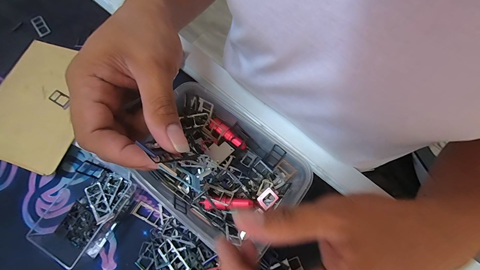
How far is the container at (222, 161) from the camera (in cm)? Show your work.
Edge pixels: (174, 90), (307, 192)
Actual span ≈ 17.8 cm
Span in pixels = √((307 − 174)² + (192 − 90)²) = 168 px
Focal length ≈ 230 px
Depth = focal length × actual span ÷ span in pixels = 230 × 17.8 ÷ 168 = 24.4 cm
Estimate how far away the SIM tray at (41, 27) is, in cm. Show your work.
Edge pixels: (34, 16), (46, 35)
Actual span ≈ 3.3 cm
Span in pixels = √((46 − 34)² + (35 − 16)²) = 22 px
Depth = focal length × actual span ÷ span in pixels = 230 × 3.3 ÷ 22 = 34.5 cm
